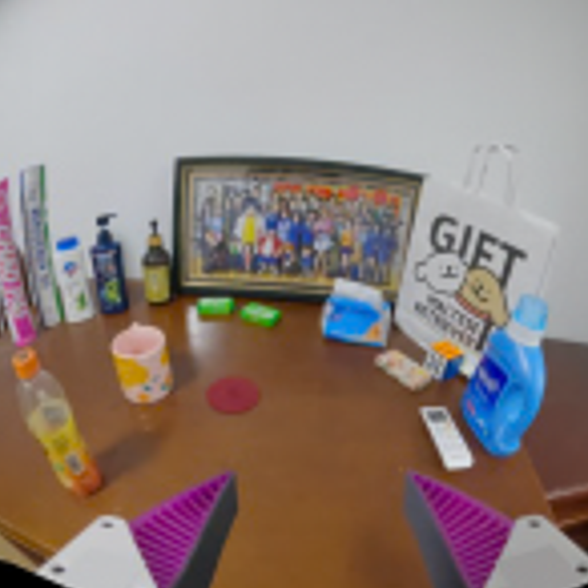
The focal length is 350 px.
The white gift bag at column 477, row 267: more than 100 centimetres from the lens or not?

No.

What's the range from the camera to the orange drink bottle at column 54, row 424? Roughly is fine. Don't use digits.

Thirty centimetres.

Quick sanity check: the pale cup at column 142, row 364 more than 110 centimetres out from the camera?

No.

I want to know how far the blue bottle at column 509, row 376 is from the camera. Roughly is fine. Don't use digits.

Forty-three centimetres.

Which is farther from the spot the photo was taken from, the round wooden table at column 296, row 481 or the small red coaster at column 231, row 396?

The small red coaster.

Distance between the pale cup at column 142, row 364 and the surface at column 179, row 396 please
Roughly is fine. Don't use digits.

Ten centimetres.

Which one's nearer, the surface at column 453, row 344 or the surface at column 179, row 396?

The surface at column 179, row 396.

